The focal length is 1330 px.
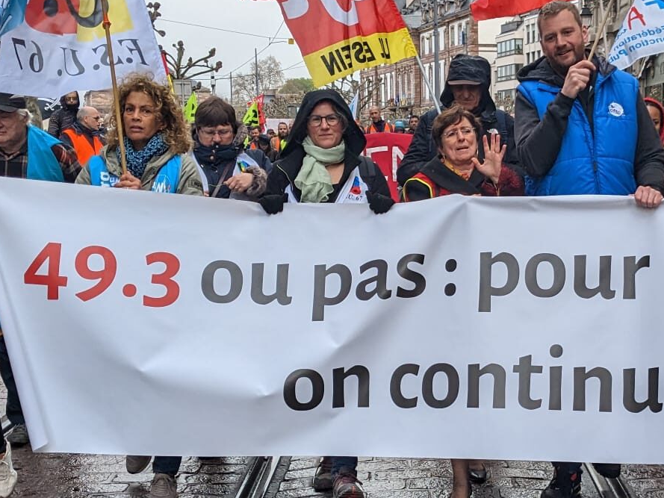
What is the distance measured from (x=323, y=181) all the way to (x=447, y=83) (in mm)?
1753

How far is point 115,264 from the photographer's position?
5.76 m

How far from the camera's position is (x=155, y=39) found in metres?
7.95

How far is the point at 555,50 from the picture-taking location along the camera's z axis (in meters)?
5.76

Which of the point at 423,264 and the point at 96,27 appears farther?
the point at 96,27

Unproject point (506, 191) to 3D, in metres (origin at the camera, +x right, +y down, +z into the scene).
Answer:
(0.85, -0.28, 6.43)

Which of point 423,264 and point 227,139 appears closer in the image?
point 423,264

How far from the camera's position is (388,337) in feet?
18.4

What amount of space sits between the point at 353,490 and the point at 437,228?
4.29 feet

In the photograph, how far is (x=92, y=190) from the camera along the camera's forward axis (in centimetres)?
580

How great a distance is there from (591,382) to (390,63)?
3080 mm

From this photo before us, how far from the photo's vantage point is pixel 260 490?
21.7ft

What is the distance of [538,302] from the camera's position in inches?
218

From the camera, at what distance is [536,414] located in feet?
18.0

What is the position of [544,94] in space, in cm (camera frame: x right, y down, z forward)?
(95, -69, 590)

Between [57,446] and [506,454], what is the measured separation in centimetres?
191

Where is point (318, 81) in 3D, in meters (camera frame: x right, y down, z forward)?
(-0.07, -0.97, 7.83)

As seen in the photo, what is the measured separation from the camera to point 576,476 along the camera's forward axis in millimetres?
5986

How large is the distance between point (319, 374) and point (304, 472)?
1541 millimetres

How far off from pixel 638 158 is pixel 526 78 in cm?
62
